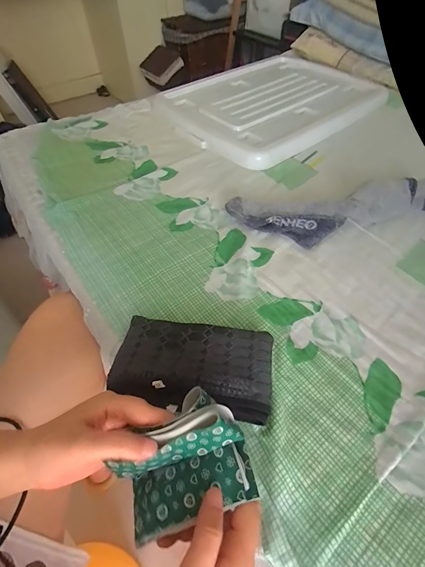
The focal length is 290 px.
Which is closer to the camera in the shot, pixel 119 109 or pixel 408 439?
pixel 408 439

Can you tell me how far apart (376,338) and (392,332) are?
0.084 ft

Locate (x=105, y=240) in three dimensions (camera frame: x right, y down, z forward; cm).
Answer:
(-18.2, -7.3, 49.6)

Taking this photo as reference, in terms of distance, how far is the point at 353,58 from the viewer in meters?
0.902

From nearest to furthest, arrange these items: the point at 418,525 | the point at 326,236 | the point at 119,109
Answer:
the point at 418,525, the point at 326,236, the point at 119,109

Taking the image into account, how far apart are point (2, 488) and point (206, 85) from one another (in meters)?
0.991

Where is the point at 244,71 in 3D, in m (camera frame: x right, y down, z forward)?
(0.099, -0.653, 0.896)

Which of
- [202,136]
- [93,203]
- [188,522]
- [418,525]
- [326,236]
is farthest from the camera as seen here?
[202,136]

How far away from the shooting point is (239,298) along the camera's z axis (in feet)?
1.384

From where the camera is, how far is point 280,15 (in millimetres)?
1265

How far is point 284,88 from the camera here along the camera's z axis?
839 mm

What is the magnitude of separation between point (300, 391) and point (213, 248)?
0.261 metres

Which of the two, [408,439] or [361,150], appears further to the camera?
[361,150]

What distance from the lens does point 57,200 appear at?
1.763ft

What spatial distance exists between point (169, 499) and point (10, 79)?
172.1 cm

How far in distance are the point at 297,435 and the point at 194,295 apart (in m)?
0.223

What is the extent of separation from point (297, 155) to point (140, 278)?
1.585ft

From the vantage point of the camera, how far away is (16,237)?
3.562 ft

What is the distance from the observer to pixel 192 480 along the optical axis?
245mm

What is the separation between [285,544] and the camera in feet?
0.847

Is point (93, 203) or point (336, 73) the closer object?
point (93, 203)

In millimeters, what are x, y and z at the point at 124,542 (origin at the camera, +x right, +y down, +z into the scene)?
(-185, 543, 611)

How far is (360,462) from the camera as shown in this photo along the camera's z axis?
0.307m
